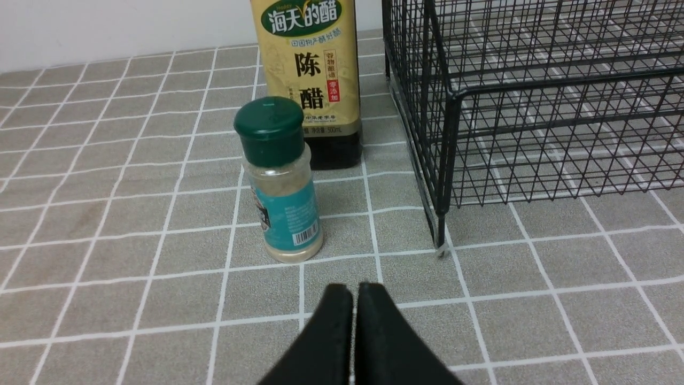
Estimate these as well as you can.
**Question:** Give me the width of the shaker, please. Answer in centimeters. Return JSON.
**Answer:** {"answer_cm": 3.4}

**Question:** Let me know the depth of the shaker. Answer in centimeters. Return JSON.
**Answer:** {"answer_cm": 25.4}

